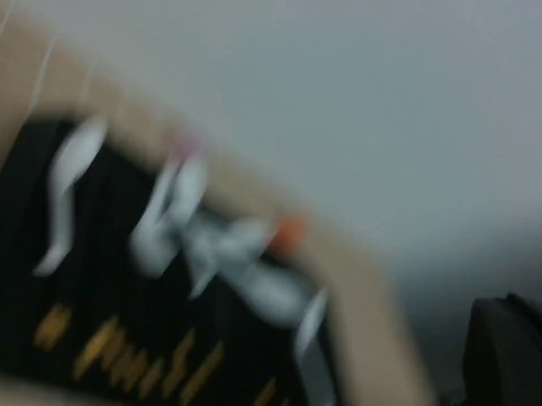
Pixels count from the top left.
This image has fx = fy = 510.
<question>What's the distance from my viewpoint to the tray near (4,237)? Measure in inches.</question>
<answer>approx. 14.5in</answer>
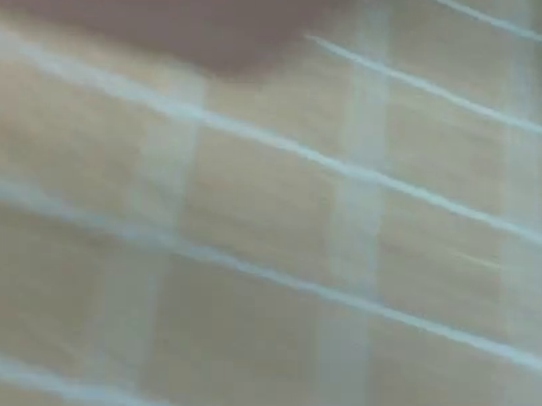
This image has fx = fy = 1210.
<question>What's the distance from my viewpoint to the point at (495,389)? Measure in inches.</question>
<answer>approx. 11.4in</answer>
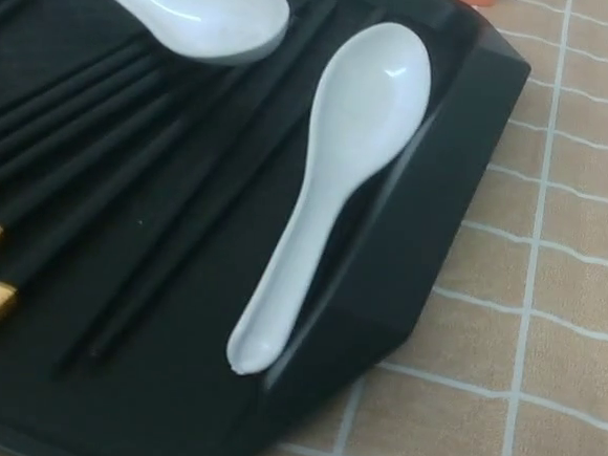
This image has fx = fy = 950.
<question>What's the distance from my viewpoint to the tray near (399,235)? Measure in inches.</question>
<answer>approx. 11.7in</answer>
